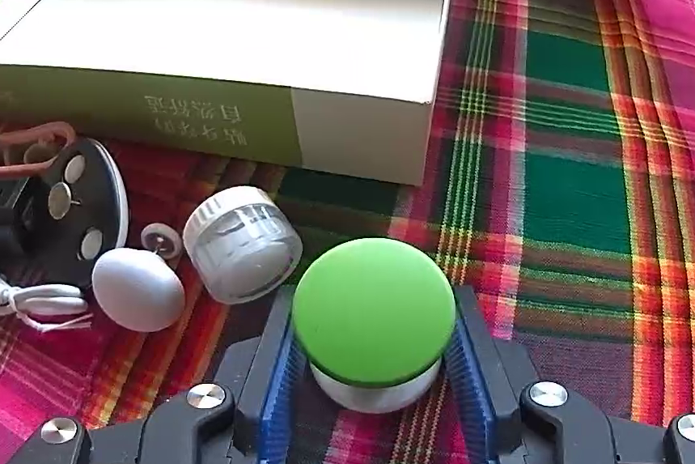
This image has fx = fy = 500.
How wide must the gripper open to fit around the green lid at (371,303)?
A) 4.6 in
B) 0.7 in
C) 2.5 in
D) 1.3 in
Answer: D)
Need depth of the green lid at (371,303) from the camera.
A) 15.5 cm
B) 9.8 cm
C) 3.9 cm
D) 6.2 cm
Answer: B)
